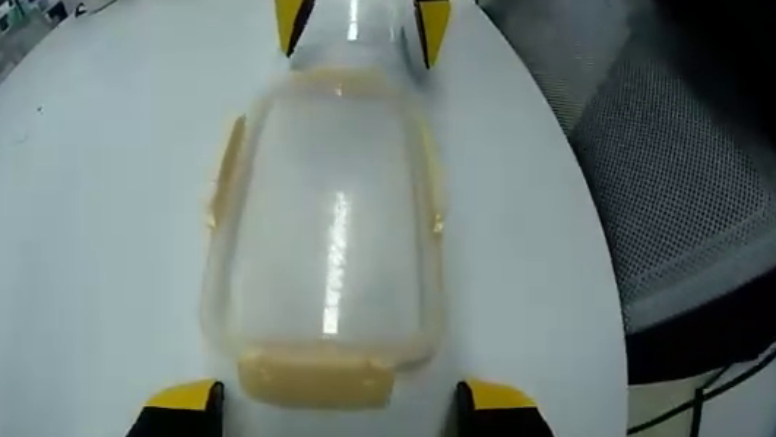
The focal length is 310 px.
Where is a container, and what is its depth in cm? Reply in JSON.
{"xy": [323, 284], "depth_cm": 14.2}
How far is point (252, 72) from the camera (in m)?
0.214
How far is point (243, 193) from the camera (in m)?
0.162
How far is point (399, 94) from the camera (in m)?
0.203
